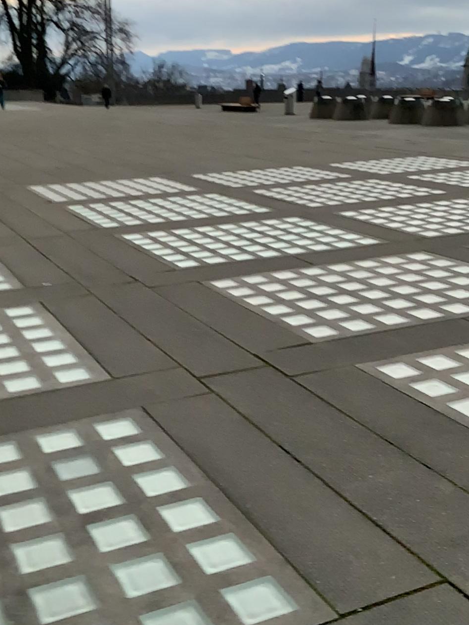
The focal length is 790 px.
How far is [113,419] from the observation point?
3.73 m

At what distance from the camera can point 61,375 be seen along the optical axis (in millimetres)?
4262

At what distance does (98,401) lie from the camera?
3940mm

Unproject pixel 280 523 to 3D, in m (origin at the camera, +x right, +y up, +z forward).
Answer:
(0.16, -0.75, 2.87)

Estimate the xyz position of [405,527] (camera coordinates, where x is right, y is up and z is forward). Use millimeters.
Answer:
(599, -750, 2848)

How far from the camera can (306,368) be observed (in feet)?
14.4

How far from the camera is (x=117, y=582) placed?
2571mm

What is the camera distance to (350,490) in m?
3.09

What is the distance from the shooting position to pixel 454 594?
8.18 ft

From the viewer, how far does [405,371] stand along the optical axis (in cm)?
430

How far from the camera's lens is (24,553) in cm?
269

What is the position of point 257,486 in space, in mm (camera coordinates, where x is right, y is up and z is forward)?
(90, -676, 3131)
